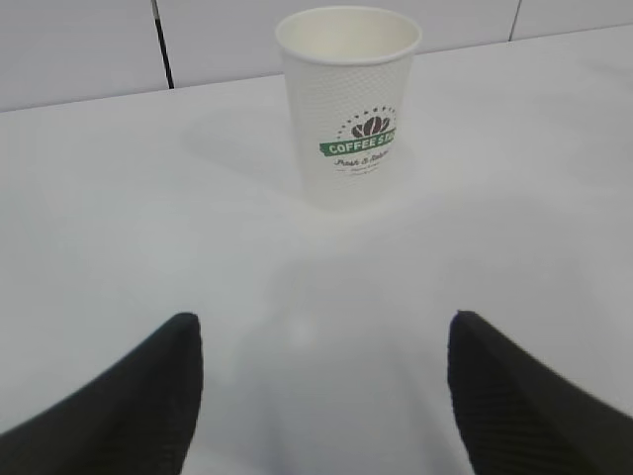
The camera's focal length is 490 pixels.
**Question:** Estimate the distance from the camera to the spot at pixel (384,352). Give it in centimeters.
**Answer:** 25.6 cm

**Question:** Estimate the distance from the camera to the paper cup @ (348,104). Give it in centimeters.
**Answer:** 27.7 cm

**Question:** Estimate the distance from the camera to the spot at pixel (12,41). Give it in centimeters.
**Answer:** 42.3 cm

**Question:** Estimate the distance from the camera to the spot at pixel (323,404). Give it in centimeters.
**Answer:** 23.5 cm

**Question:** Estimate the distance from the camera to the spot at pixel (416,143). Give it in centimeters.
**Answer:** 41.7 cm

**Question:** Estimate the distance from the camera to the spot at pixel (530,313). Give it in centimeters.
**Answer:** 27.7 cm

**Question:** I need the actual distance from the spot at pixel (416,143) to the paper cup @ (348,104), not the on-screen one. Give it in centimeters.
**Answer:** 15.6 cm

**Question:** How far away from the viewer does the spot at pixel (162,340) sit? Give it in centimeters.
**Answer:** 9.7 cm

